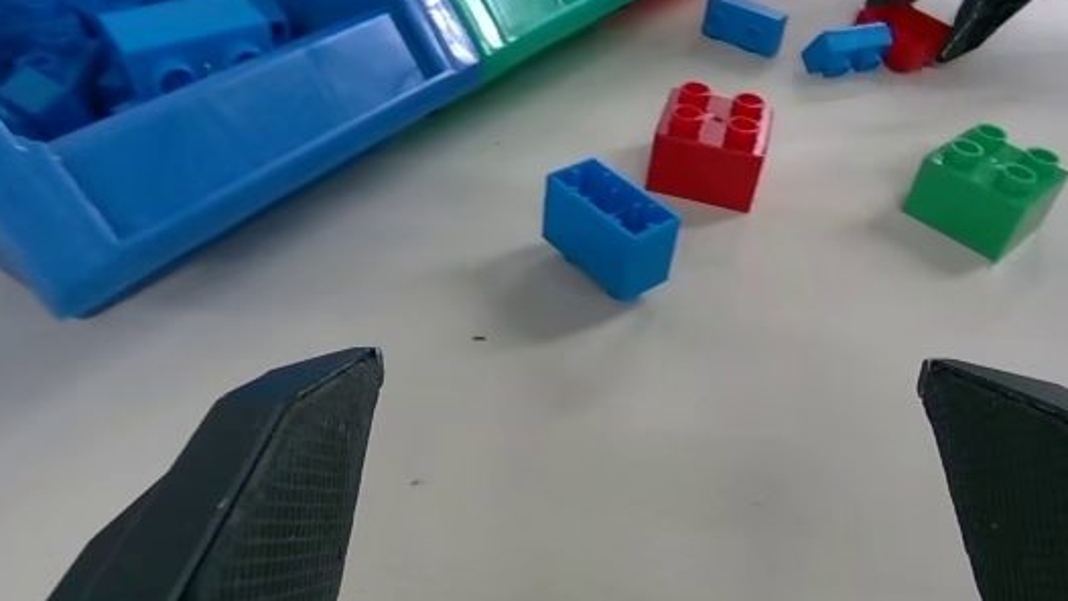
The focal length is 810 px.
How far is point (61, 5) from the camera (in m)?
0.24
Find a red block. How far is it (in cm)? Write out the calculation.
Position in the image: (711, 139)
Endpoints: (656, 132), (763, 156)
Size in pixels = √((763 - 656)² + (156 - 132)²) = 110 px
Real size ≈ 2.9 cm
Distance = focal length · real size / size in pixels = 810 · 2.9 / 110 = 21.4 cm
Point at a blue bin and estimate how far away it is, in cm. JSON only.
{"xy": [84, 214], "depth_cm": 13.6}
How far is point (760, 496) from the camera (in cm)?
15.2
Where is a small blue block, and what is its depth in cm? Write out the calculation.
Position in the image: (604, 224)
Endpoints: (546, 182), (668, 273)
Size in pixels = √((668 - 546)² + (273 - 182)²) = 152 px
Real size ≈ 3.6 cm
Distance = focal length · real size / size in pixels = 810 · 3.6 / 152 = 19.2 cm
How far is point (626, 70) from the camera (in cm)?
27.8
